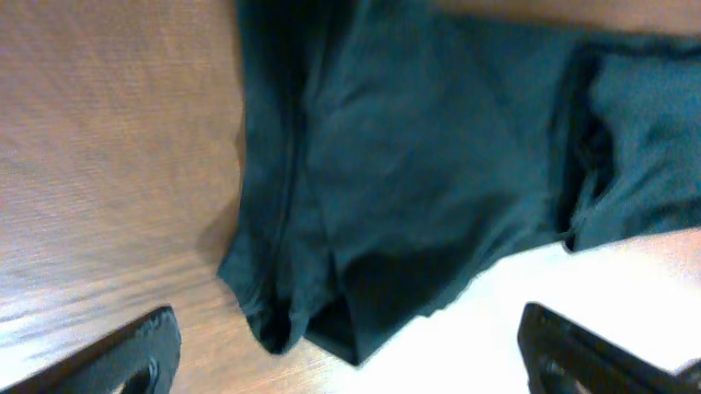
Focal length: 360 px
farther from camera: point [549, 136] or point [401, 91]? Answer in a sentence.
It's point [549, 136].
How far back from the lens is point [581, 150]? A rough figure will do. Tell me briefly.
About 224 mm from the camera.
Next, the distance between point [61, 54] and point [581, 150]. A rough figure will do. Tell me briefly.
About 267 mm, straight-line.
Point [416, 340] is how far from the camera? A rough figure will do. Answer in a sentence.
I'd say 246 mm.
distance from camera to point [648, 76]? A rough figure will do. Answer in a sentence.
It's roughly 229 mm from the lens.
Find the depth of point [61, 54]. A rough figure will do. Tell me briefly.
About 123 mm.
